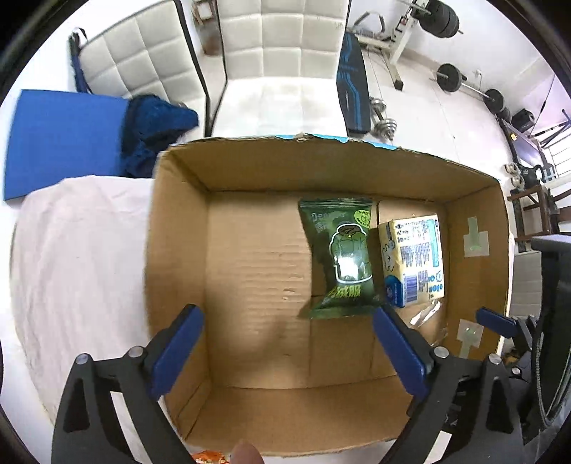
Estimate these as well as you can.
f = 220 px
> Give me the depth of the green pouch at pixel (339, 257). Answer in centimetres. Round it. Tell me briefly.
Roughly 20 cm from the viewpoint.
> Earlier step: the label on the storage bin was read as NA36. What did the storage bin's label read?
NA36
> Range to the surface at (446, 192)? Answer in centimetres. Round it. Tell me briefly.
21 cm or so.
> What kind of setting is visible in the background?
A room with chairs and gym weights
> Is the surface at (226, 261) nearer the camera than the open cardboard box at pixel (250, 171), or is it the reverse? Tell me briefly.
Looks like the open cardboard box at pixel (250, 171).
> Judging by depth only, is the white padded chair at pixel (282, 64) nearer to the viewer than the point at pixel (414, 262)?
No.
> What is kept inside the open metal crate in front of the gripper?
The crate is actually a cardboard box, and it holds a green packet and a small printed carton.
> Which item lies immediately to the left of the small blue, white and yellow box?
A dark green packet lies immediately to its left.
